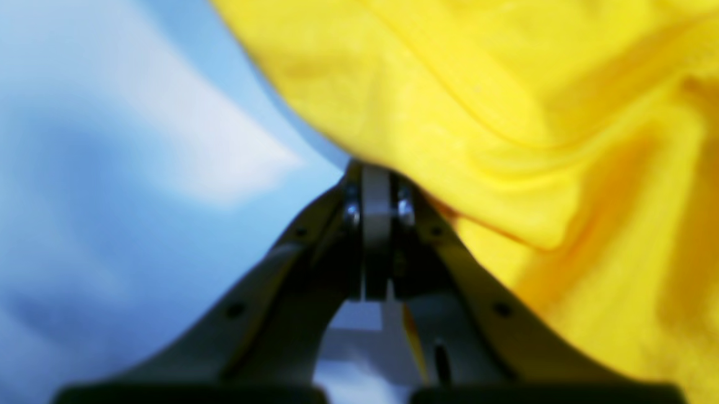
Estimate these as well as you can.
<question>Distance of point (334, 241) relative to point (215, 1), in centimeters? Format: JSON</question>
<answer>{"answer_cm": 8.6}</answer>
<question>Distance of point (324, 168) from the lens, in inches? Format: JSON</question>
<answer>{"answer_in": 4.7}</answer>
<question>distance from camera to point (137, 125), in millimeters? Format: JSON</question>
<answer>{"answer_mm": 119}</answer>
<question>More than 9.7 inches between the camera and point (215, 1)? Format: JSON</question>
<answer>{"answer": false}</answer>
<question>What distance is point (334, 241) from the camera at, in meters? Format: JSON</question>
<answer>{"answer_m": 0.088}</answer>
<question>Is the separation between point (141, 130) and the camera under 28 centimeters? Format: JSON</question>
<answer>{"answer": true}</answer>
